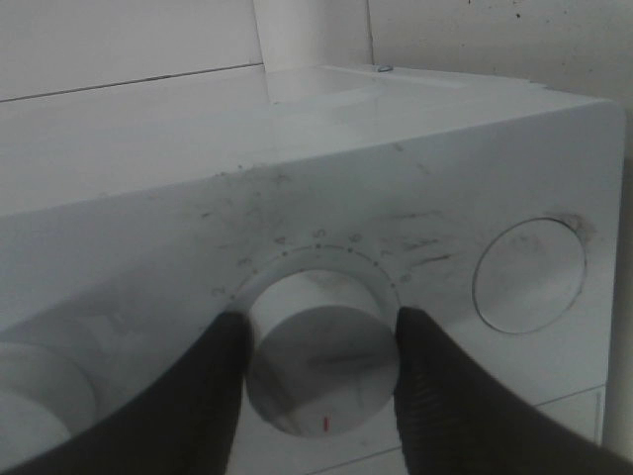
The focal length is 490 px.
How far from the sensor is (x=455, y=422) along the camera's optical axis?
0.076 meters

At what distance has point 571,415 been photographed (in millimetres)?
162

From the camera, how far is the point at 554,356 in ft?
0.497

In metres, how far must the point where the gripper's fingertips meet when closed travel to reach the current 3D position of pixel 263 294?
0.018

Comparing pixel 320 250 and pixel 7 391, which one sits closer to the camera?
pixel 7 391

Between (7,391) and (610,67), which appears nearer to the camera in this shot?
(7,391)

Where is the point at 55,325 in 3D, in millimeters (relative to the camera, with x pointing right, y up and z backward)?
(-59, -24, -113)

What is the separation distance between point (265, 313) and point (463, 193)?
58 mm

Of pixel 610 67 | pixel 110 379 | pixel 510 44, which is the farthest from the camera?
pixel 510 44

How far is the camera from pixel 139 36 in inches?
32.30

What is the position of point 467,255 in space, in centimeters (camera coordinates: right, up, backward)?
(4.0, -1.0, -13.2)

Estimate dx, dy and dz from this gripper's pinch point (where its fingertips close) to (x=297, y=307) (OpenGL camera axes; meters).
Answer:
(-0.004, 0.012, 0.012)

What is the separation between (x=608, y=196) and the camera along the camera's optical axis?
0.451ft

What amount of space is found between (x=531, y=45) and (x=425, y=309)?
4.65 inches

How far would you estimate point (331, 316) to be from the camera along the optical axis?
0.108 metres

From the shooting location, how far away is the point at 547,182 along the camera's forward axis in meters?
0.132

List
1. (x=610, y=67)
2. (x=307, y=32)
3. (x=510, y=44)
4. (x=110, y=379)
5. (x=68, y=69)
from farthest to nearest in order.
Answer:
(x=68, y=69) > (x=307, y=32) > (x=510, y=44) > (x=610, y=67) > (x=110, y=379)

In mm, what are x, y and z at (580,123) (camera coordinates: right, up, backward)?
(68, 25, -129)

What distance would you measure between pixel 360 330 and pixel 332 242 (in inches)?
0.91

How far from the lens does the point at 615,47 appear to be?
15.2cm

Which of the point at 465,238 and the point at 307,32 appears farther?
the point at 307,32

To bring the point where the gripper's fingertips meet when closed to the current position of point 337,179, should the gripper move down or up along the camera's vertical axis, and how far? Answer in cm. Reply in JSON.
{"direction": "up", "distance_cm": 4.1}

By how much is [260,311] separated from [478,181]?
64 mm

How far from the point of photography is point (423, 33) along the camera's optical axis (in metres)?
0.275

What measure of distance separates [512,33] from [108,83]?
771mm

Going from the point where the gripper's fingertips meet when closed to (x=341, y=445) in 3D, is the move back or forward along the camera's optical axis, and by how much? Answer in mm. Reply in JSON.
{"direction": "forward", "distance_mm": 23}

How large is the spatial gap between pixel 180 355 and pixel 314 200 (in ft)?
0.165
